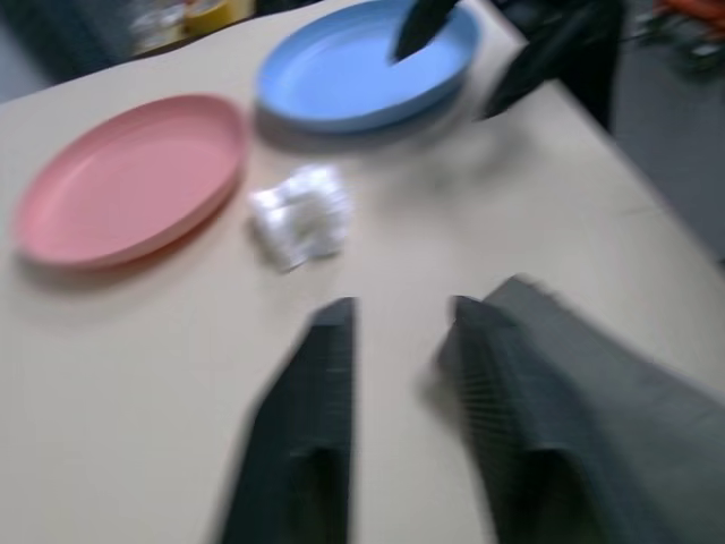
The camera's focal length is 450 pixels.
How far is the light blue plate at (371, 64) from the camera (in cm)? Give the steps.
Physical size ≈ 18.4 cm
Edges: (260, 92), (479, 38)
Size in pixels = √((479 − 260)² + (92 − 38)²) = 226 px
Depth = focal length × physical size ÷ size in pixels = 450 × 18.4 ÷ 226 = 36.6 cm
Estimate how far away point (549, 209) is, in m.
0.255
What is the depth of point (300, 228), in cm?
27.0
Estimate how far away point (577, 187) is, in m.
0.261
